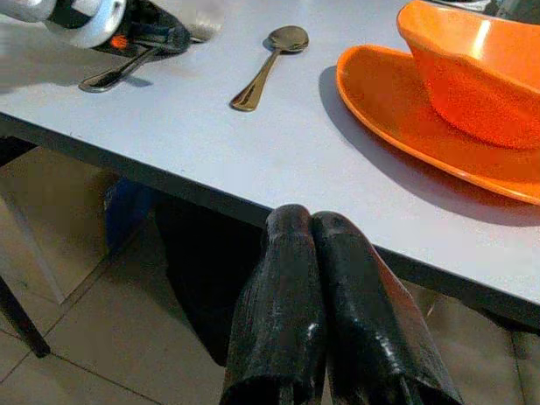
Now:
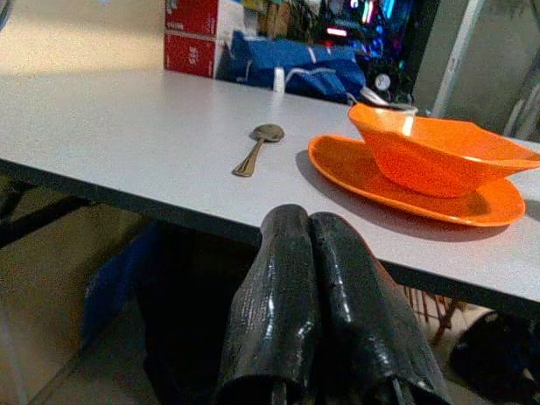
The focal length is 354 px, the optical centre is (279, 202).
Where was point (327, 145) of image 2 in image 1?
[362, 63]
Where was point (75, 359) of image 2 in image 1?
[103, 264]
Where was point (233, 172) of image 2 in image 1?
[231, 105]
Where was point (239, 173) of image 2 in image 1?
[239, 106]
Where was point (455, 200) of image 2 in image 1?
[529, 153]
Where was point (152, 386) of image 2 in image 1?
[175, 292]
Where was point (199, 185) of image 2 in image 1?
[183, 125]
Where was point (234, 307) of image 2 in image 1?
on the gripper
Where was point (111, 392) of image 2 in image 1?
[137, 295]
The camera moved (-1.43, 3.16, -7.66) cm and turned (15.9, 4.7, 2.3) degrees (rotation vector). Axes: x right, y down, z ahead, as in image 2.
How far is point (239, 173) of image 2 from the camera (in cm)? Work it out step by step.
Same point in image 1: (239, 106)
Lens distortion: small
With the camera's turn undone = (239, 106) rotated by (-15.9, -4.7, -2.3) degrees = (209, 208)
Shift in y = 208 - 173 = 35 px
Pixels from centre = 208 - 202 = 6 px
Depth = (focal length × move down - pixels from centre × move ahead) / shift = (354 × 3.16 - 6 × (-7.66)) / 35 = (1118.64 - (-45.96)) / 35 = 1164.6 / 35 = 33.3 cm
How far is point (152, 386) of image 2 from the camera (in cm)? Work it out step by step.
Same point in image 1: (175, 292)
Lens distortion: small
With the camera's turn undone = (175, 292) rotated by (-15.9, -4.7, -2.3) degrees = (134, 418)
Shift in y = 418 - 386 = 32 px
Pixels from centre = 418 - 202 = 216 px
Depth = (focal length × move down - pixels from centre × move ahead) / shift = (354 × 3.16 - 216 × (-7.66)) / 32 = (1118.64 - (-1654.56)) / 32 = 2773.2 / 32 = 86.7 cm
